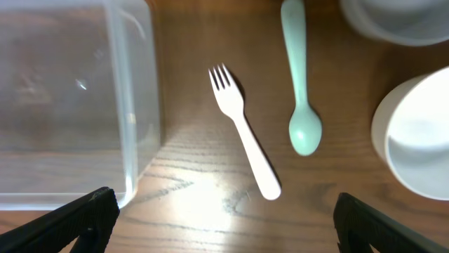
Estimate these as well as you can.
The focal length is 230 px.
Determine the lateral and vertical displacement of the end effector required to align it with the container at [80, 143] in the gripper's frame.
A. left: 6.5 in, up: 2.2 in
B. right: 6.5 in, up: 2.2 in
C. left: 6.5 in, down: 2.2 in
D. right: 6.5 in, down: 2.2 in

C.

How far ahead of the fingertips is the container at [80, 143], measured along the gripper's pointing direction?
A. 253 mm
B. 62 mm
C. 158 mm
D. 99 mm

C.

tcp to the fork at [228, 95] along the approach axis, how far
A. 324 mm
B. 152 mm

B.

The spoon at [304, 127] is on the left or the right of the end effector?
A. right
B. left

A.

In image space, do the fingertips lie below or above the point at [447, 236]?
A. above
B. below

A.

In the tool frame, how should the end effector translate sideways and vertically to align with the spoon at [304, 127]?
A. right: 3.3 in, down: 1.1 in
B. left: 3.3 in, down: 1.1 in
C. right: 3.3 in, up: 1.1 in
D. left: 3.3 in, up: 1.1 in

A.

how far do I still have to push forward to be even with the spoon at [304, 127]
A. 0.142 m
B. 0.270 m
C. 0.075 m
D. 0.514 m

A.

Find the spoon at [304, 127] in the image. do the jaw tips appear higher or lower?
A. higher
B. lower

B.

